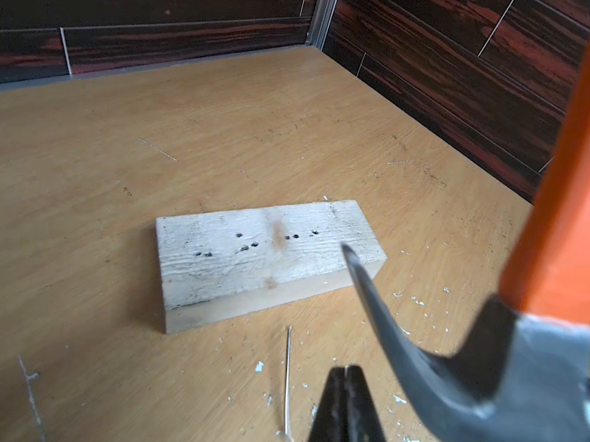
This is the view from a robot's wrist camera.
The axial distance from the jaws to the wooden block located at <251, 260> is 0.145 meters.
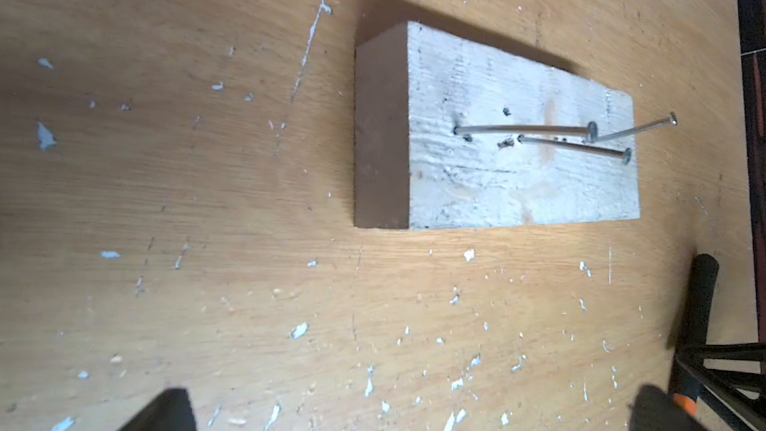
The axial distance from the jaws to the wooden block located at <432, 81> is 0.115 meters.
